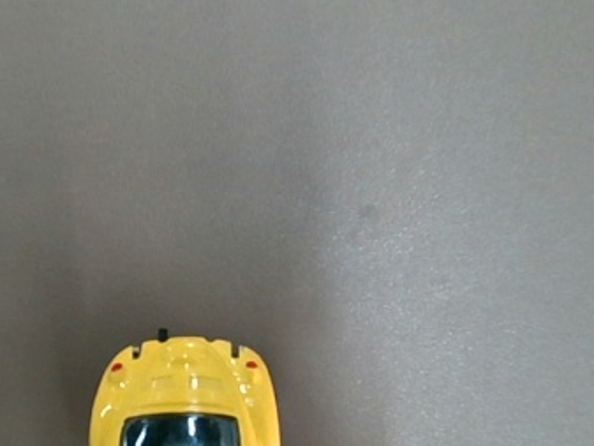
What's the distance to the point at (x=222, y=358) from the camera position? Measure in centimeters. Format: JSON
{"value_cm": 16.1}
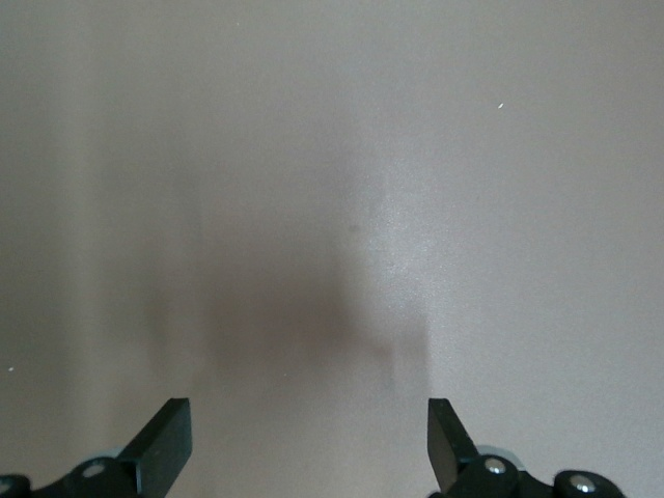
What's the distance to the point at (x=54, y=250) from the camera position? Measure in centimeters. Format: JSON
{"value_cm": 20.4}
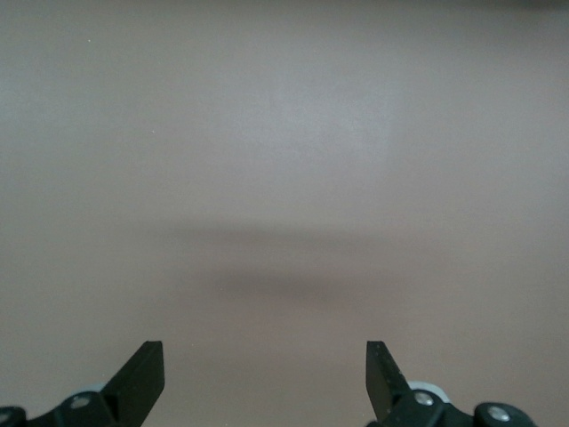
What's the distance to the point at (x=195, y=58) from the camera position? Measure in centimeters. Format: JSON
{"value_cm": 54.0}
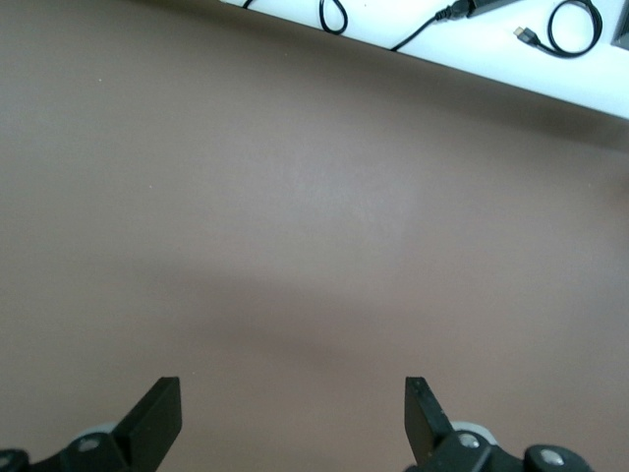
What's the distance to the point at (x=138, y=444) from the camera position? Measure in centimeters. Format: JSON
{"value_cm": 11.6}
